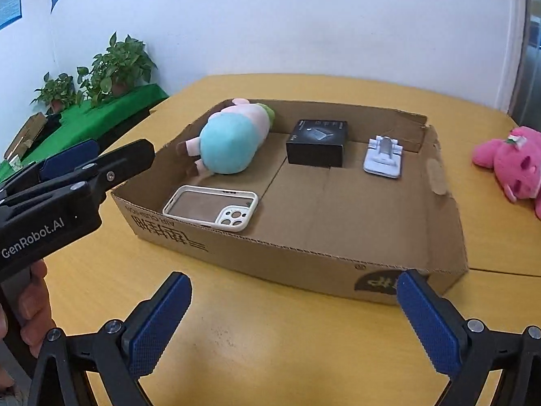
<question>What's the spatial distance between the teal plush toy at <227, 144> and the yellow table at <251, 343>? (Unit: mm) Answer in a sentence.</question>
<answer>Measured point to point, the teal plush toy at <227, 144> and the yellow table at <251, 343> are 282 mm apart.</answer>
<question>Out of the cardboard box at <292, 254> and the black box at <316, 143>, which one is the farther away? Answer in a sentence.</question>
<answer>For the cardboard box at <292, 254> versus the black box at <316, 143>, the deeper object is the black box.</answer>
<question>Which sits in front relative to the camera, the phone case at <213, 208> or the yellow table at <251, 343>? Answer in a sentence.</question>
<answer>Out of the phone case at <213, 208> and the yellow table at <251, 343>, closest to the camera is the yellow table.</answer>
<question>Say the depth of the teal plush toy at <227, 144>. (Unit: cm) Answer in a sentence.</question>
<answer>Along the camera's viewing axis, the teal plush toy at <227, 144> is 37.1 cm out.</answer>
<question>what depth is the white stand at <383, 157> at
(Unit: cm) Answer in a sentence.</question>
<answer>In camera coordinates, the white stand at <383, 157> has a depth of 41.3 cm.</answer>
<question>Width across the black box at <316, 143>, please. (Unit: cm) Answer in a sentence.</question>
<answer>The true width of the black box at <316, 143> is 10.0 cm.</answer>
